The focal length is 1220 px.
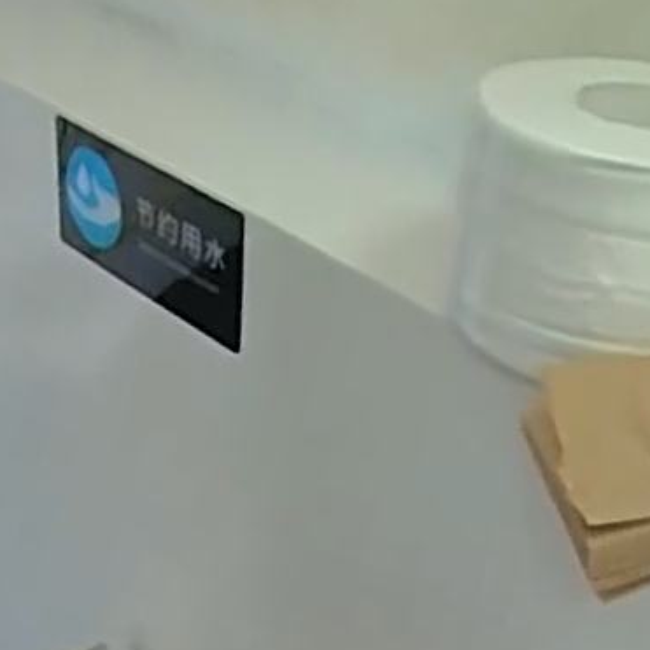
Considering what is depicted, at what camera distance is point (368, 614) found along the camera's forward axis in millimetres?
822

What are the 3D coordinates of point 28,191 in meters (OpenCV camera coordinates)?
(-0.395, -0.176, 1.671)

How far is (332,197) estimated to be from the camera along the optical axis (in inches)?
34.43

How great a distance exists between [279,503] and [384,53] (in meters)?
0.346

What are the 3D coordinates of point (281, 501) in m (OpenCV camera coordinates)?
(-0.032, 0.129, 0.884)

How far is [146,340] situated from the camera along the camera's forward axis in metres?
0.919

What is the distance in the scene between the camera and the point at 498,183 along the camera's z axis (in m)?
0.479

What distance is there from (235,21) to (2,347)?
1.047 metres

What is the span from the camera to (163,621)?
99.2cm

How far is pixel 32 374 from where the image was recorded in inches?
68.91

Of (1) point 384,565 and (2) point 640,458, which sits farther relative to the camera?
(1) point 384,565

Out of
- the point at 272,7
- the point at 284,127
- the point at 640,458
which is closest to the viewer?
the point at 640,458

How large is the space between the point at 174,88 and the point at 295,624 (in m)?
0.418

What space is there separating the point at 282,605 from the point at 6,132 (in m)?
0.980

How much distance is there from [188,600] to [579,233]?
61.1 centimetres

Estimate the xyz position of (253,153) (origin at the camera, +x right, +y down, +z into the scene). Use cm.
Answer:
(-5.3, -12.6, 92.2)

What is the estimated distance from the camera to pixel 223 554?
3.086 feet

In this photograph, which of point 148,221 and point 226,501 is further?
point 226,501

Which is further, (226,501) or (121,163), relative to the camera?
(226,501)

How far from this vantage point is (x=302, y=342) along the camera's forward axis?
2.638 feet

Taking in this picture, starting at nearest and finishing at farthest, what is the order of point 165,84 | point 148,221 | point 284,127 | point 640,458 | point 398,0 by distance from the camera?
point 640,458, point 398,0, point 148,221, point 284,127, point 165,84

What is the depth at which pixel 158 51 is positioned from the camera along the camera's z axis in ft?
3.125

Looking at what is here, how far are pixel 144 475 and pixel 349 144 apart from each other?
32.9 centimetres
